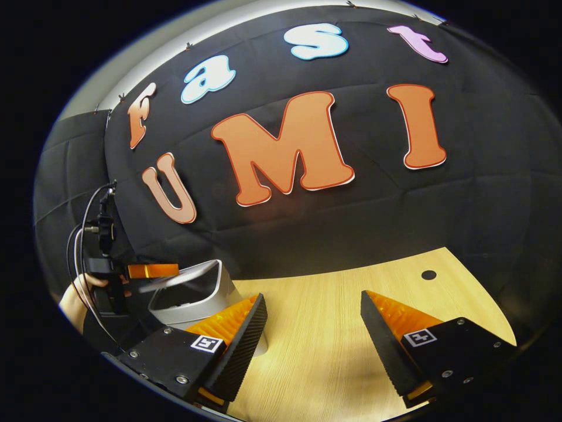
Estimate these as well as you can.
Point 427,204 and the wooden table seen at 334,305: distance (cm)? Say it as you would aloud.

forty-five centimetres

Estimate depth: point 163,214. Answer in cm. Say it as you would aloud.

sixty-five centimetres

Straight-line distance, point 163,214 to point 266,356 (cm)? Say it as you would aloud.

sixty-six centimetres

what depth is the wooden table seen at 334,305 at
Answer in cm. Say it as you would aloud.

fifty centimetres

how far between point 273,214 and point 356,161
Answer in cm. Say it as you would aloud.

twenty-eight centimetres

